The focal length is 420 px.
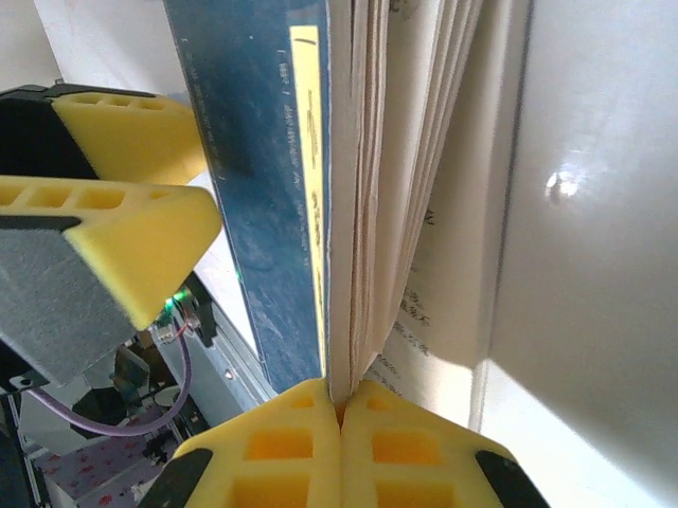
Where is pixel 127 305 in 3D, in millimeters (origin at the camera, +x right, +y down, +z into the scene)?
(-55, 14, 109)

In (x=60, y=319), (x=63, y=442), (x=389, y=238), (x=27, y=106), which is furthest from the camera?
(x=63, y=442)

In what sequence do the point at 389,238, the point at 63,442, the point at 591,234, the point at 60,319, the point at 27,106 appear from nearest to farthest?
the point at 591,234 → the point at 389,238 → the point at 60,319 → the point at 27,106 → the point at 63,442

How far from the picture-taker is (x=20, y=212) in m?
0.096

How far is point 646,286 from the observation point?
0.198 ft

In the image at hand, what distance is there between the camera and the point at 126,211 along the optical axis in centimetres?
10.3

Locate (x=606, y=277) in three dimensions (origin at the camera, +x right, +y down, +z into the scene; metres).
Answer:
(0.043, 0.004, 0.065)

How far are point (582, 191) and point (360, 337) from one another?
0.164 ft

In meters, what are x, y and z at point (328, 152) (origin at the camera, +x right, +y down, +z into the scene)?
(-0.001, -0.017, 0.073)

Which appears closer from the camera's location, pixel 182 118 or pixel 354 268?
pixel 354 268

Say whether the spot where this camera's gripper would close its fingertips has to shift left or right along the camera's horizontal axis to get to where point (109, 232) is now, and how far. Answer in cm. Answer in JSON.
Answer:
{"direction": "left", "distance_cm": 5.6}

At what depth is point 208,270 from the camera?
0.271 meters

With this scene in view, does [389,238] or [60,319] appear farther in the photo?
[60,319]

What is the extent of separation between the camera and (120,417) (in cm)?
236.5

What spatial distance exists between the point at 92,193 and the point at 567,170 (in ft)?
0.356

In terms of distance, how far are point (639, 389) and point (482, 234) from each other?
3.6 cm

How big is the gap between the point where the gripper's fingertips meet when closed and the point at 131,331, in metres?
0.063

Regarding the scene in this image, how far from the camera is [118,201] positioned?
11.0cm

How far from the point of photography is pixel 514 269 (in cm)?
7.8

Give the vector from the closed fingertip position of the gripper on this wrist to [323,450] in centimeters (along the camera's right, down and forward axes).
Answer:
(-0.3, -0.4, -3.1)

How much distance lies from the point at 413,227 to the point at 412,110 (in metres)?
0.024

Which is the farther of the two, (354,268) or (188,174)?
(188,174)

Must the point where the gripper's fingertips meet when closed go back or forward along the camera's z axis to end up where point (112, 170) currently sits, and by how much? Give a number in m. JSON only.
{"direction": "forward", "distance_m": 0.077}

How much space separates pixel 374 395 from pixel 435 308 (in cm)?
2.8

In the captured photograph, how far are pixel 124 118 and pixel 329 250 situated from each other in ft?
0.416

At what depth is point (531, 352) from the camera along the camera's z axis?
0.272 feet

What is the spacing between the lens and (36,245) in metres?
0.094
